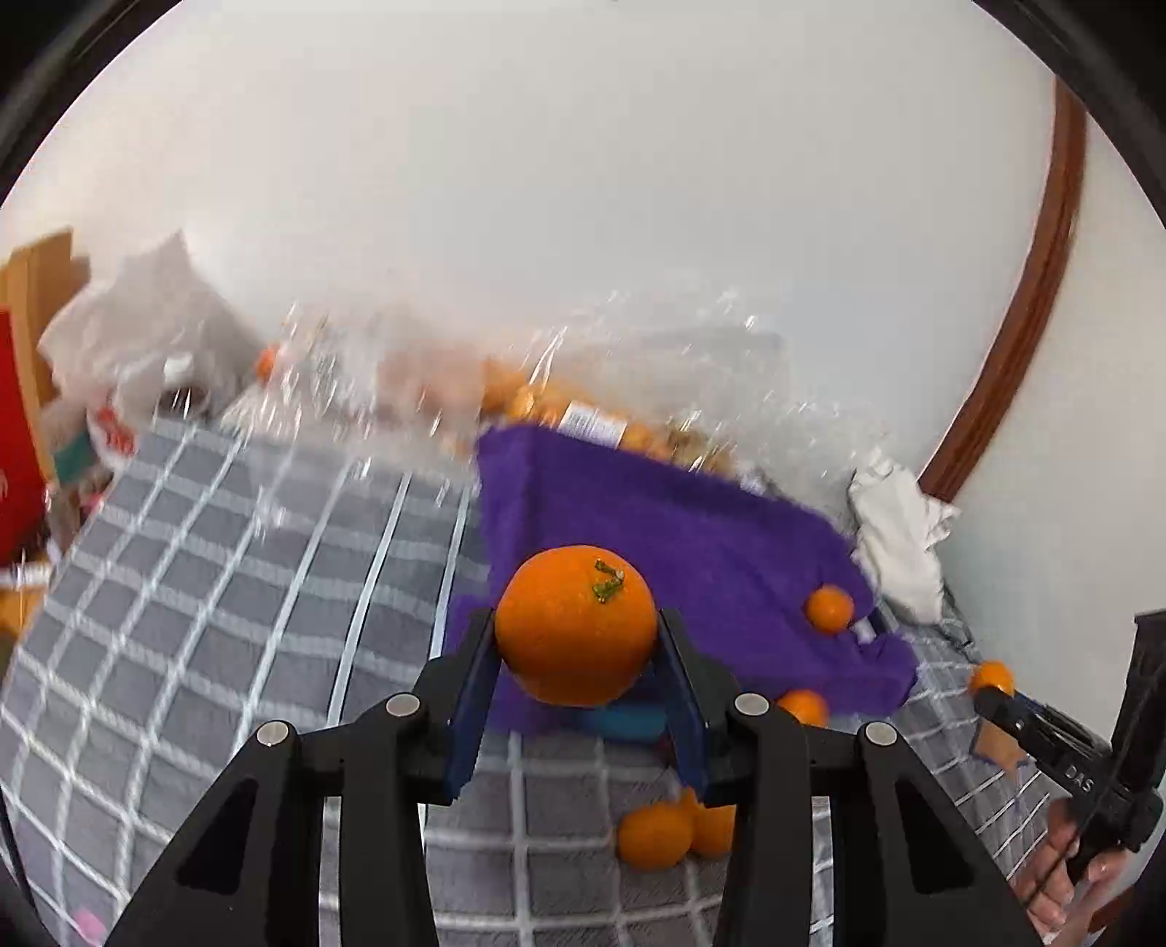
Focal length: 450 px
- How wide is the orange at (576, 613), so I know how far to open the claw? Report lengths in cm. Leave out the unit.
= 3.9
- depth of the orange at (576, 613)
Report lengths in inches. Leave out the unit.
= 3.9
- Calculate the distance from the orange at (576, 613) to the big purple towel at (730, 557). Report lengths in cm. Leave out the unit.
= 29.4
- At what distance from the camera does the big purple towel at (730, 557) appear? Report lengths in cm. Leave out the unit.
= 36.3
